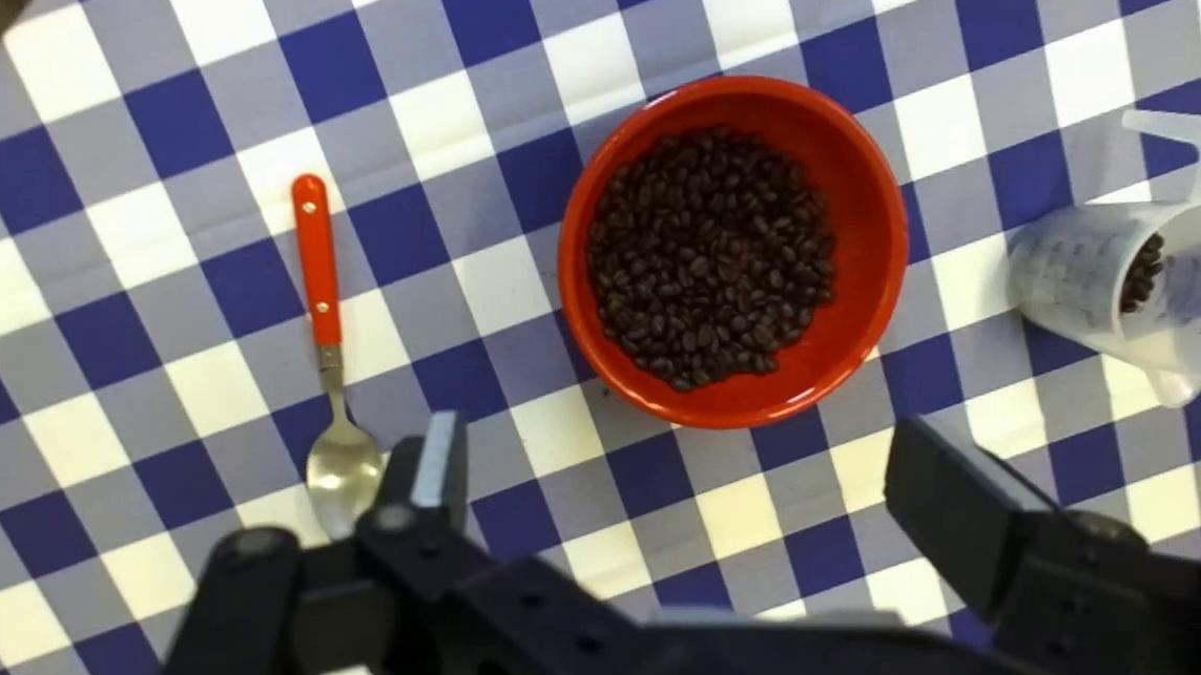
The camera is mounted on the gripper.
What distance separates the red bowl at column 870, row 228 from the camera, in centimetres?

Maybe 36.9 cm.

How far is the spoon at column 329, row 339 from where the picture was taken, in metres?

The camera is 0.404 m from the spoon at column 329, row 339.

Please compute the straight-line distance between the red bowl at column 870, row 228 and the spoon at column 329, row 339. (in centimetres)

Close to 27.5 cm.

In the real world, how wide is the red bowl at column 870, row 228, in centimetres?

Around 16.3 cm across.

